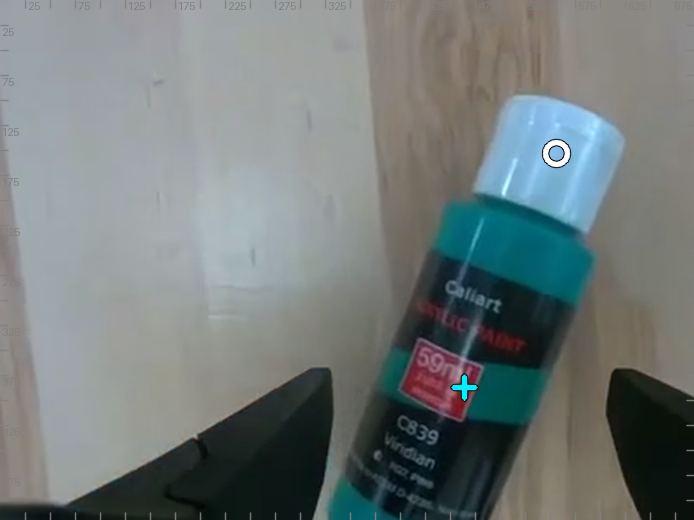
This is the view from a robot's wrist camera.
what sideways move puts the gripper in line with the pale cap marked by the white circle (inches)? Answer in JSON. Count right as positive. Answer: {"right_in": 0.5}
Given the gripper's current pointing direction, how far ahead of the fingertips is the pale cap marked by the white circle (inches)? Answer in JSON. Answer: {"value_in": 0.6}
